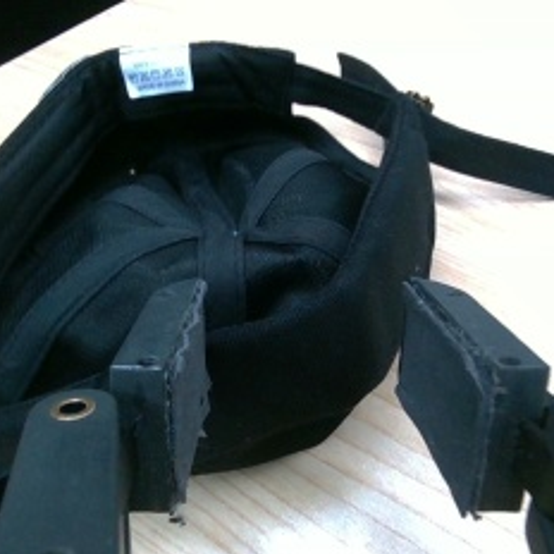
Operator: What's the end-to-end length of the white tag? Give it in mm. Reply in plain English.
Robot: 27 millimetres, roughly.
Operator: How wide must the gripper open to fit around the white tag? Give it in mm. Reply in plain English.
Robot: About 18 millimetres, judging by the image.
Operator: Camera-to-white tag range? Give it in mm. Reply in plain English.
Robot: Depth: 209 millimetres.
